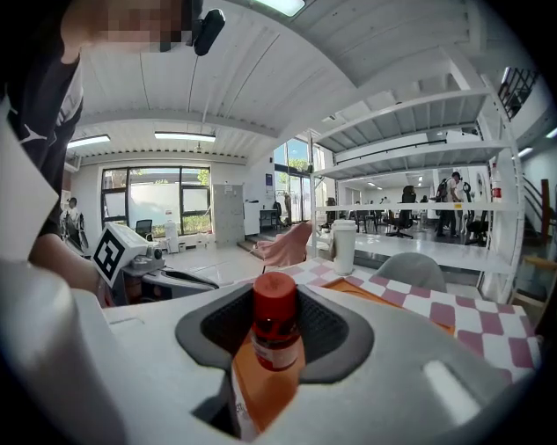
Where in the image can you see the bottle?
(275, 337)

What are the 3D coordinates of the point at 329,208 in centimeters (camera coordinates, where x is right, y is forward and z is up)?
(56.2, 140.6, 14.9)

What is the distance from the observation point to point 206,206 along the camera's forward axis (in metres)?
3.966

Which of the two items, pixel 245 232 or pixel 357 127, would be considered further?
pixel 245 232

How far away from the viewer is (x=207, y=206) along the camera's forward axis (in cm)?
398.3

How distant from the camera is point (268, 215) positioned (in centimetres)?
482.7

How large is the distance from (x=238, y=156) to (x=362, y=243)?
425.2 cm

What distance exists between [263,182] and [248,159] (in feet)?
3.225

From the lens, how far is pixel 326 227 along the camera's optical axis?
13.995 feet

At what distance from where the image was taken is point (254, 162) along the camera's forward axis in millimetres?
3945

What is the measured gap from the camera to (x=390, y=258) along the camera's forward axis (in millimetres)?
519

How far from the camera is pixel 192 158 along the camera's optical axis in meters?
3.248

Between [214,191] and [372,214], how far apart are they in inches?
179.54

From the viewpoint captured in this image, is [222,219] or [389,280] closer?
[389,280]

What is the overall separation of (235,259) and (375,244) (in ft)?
8.631

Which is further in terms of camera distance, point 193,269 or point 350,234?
point 193,269

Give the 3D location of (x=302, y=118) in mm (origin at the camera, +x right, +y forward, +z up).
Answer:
(459, 2119, 1983)

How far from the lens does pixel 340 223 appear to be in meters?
0.423
